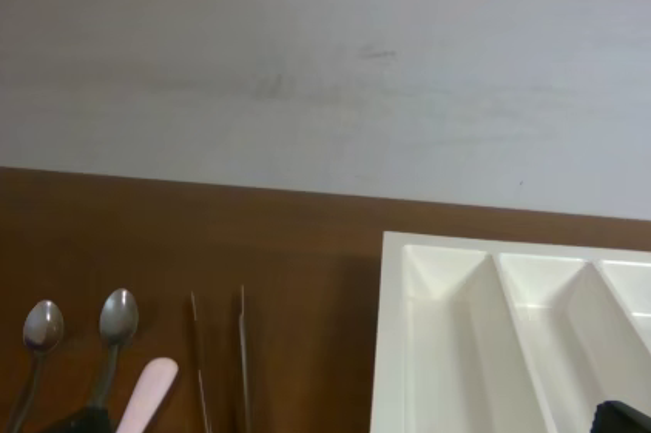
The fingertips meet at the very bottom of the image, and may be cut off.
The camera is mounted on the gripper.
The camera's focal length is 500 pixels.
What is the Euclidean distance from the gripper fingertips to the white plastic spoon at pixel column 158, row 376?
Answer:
About 277 millimeters straight-line.
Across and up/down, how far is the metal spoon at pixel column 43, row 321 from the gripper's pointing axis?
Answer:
The gripper should go 228 millimeters left and 131 millimeters down.
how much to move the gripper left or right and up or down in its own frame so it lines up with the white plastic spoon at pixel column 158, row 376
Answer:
You'd move 133 millimeters left and 148 millimeters down.
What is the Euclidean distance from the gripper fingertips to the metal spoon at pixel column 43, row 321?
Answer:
About 351 millimeters straight-line.
